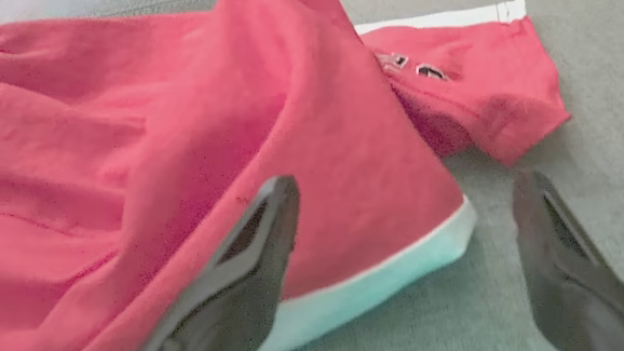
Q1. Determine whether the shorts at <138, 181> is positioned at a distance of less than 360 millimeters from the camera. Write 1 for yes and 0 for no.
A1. 1

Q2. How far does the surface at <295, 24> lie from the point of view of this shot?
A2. The surface at <295, 24> sits about 179 millimeters away.

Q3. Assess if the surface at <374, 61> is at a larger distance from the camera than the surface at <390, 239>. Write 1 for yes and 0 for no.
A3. 1

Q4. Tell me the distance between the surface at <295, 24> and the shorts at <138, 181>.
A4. approx 70 millimeters

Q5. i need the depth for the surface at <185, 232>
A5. Somewhere near 166 millimeters.

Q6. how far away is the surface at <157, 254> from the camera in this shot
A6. 163 millimeters from the camera.

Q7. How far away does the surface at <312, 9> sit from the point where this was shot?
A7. I'd say 205 millimeters.

